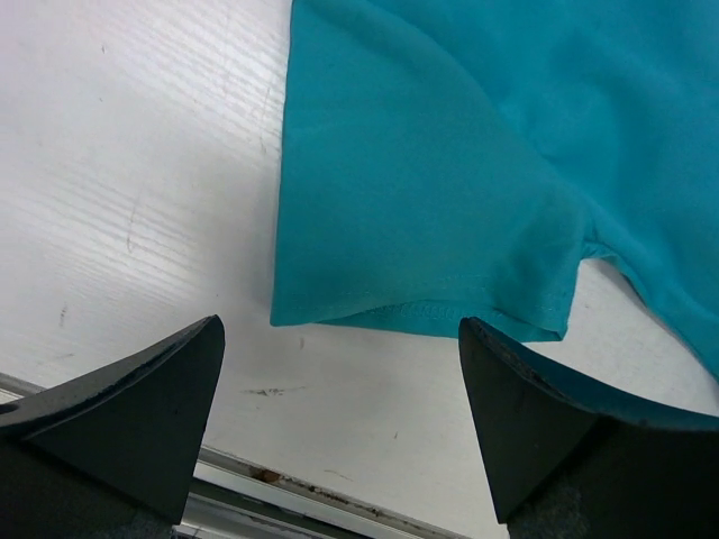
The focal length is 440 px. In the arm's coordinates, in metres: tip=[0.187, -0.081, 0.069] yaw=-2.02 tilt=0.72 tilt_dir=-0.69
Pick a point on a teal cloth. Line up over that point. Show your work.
Teal cloth: pixel (478, 146)
Going straight down, the gripper lands at: (324, 292)
Error right in the image ≈ 0.068 m
Error up in the image ≈ 0.064 m
Image right, in the arm's axes = (cos(yaw), sin(yaw)) = (cos(-2.02), sin(-2.02)) = (-0.434, -0.901)
Image up, in the arm's axes = (-sin(yaw), cos(yaw)) = (0.901, -0.434)
Move = error right × image right + error up × image up = 0.068 × (-0.434, -0.901) + 0.064 × (0.901, -0.434) = (0.028, -0.089) m
Target = tip + move = (0.187, -0.081) + (0.028, -0.089) = (0.215, -0.170) m
Distance to move = √(0.028² + (-0.089)²) = 0.093 m
Lined up to begin with (within 0.02 m)? 0.093 ≥ 0.02, so no
